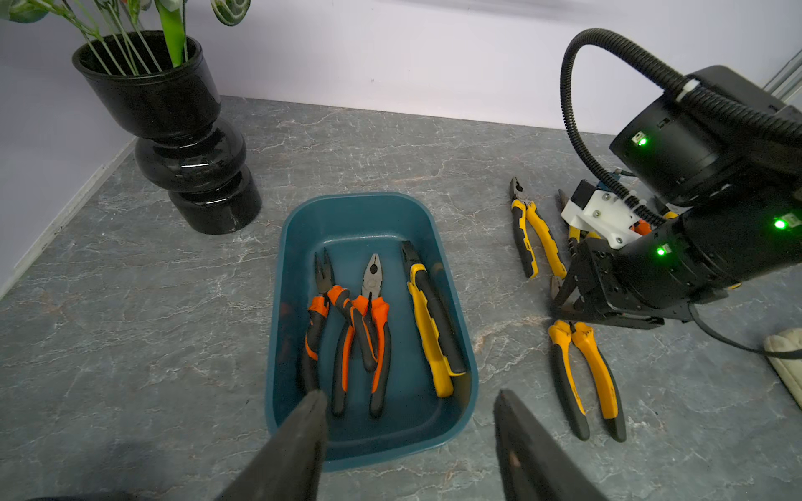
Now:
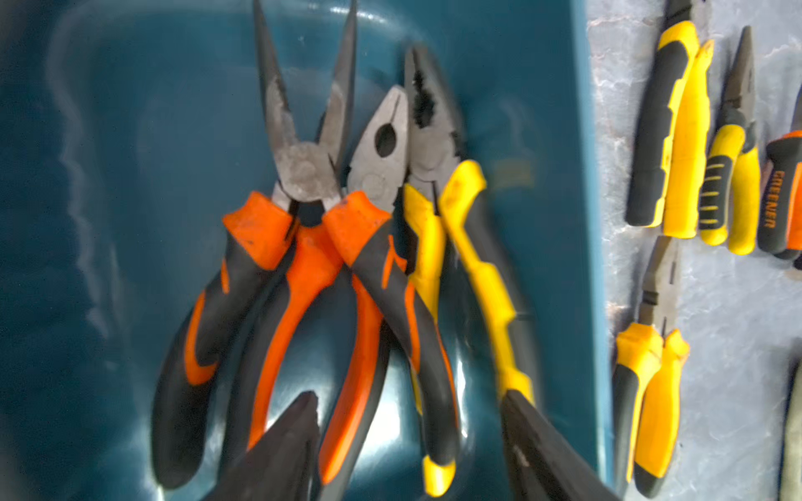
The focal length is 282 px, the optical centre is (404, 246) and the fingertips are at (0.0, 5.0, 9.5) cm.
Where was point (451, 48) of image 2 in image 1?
[412, 238]
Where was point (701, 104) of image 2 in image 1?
[538, 222]
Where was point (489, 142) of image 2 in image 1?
[427, 258]
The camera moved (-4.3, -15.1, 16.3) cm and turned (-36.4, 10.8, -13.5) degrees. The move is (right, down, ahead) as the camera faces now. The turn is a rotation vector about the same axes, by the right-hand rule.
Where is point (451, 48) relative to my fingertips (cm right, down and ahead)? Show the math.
Same point in image 1: (412, 238)
Lens distortion: small
Corrected for the turn = (412, 238) rotated by (36.4, -10.8, 13.5) degrees = (380, 21)
Disparity in x = 380 − 451 = -71 px
Pixels from centre = 380 − 404 = -24 px
Depth = (focal length × move right − pixels from centre × move ahead) / disparity = (282 × (-4.3) − (-24) × 16.3) / (-71) = (-1212.6 − (-391.2)) / (-71) = -821.4 / (-71) = 11.6 cm
Right of the camera ≈ 1.9 cm
Down from the camera ≈ -7.7 cm
Offset = (right, down, depth) − fingertips = (1.9, -7.7, 11.6) − (0.0, 5.0, 9.5) = (1.9, -12.7, 2.1) cm
Between the fingers? no
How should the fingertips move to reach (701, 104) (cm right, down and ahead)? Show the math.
Same point in image 1: (538, 222)
Lens distortion: small
Corrected for the turn = (538, 222) rotated by (36.4, -10.8, 13.5) degrees = (528, 50)
Disparity in x = 528 − 701 = -173 px
Pixels from centre = 528 − 404 = 124 px
Depth = (focal length × move right − pixels from centre × move ahead) / disparity = (282 × (-4.3) − 124 × 16.3) / (-173) = (-1212.6 − 2021.2) / (-173) = -3233.8 / (-173) = 18.7 cm
Right of the camera ≈ 19.8 cm
Down from the camera ≈ -8.9 cm
Offset = (right, down, depth) − fingertips = (19.8, -8.9, 18.7) − (0.0, 5.0, 9.5) = (19.8, -13.9, 9.2) cm
Between the fingers? no
